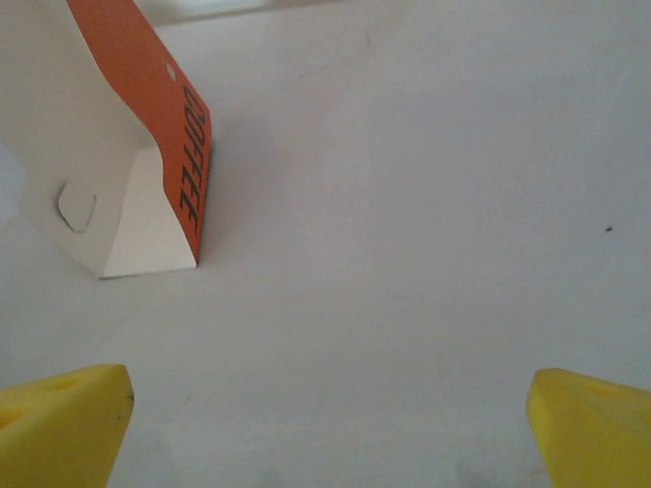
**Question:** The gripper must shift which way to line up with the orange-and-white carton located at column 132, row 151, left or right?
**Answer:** left

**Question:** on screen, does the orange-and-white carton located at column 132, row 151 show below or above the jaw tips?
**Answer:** above

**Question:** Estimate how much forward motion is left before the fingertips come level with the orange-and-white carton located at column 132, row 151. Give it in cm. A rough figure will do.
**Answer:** 19 cm

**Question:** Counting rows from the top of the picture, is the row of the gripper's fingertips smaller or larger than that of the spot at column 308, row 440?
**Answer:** smaller

